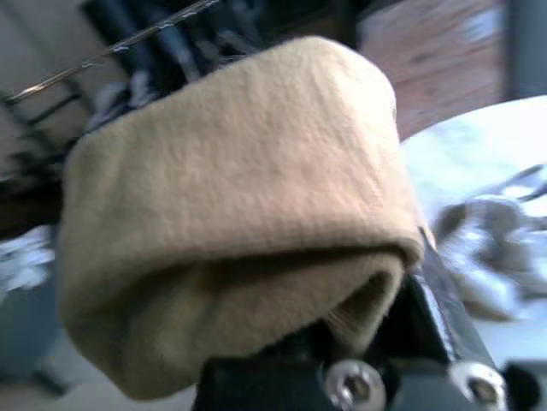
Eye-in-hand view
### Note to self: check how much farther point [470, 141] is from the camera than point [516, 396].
461 millimetres

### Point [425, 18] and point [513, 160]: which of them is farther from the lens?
point [425, 18]

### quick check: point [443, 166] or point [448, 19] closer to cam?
point [443, 166]

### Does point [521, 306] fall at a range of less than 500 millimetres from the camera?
yes

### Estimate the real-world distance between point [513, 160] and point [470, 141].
74 millimetres

